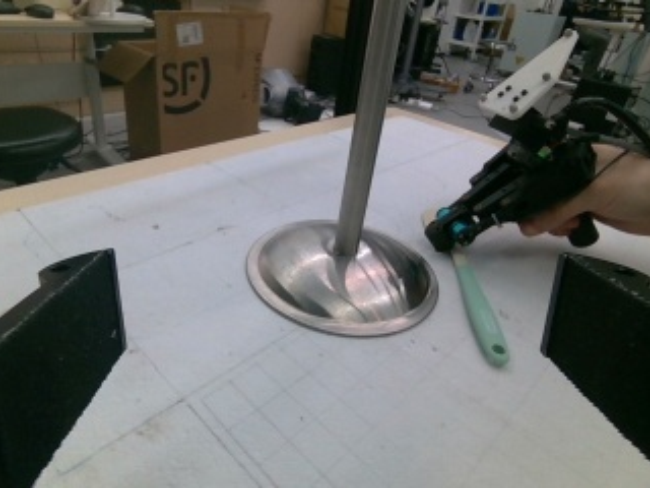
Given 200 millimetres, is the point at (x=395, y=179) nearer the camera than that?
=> no
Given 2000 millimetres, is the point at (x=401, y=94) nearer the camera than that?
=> no
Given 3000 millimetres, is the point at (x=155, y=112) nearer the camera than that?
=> yes
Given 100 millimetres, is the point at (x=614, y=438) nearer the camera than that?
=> no
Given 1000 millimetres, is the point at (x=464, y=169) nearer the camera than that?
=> yes
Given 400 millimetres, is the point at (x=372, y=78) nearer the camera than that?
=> yes
